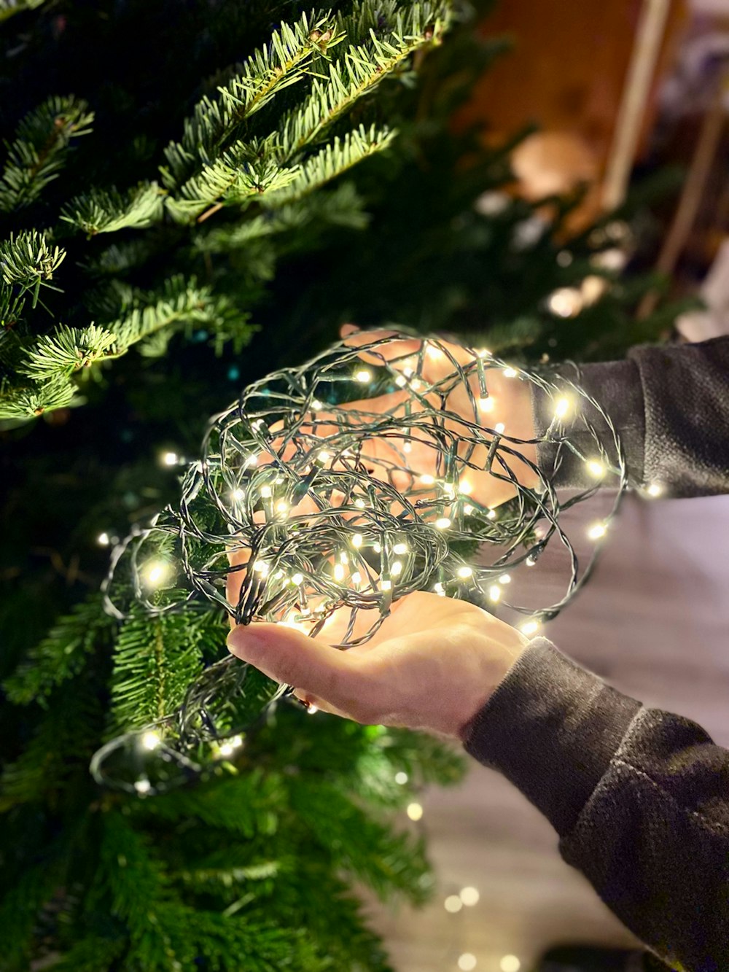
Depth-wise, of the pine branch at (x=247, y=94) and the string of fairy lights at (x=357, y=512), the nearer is the pine branch.
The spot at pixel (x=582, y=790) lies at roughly 44.3 cm from the camera.
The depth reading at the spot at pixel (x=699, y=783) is 43.3 cm.
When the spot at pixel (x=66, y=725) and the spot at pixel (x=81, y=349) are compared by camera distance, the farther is the spot at pixel (x=66, y=725).
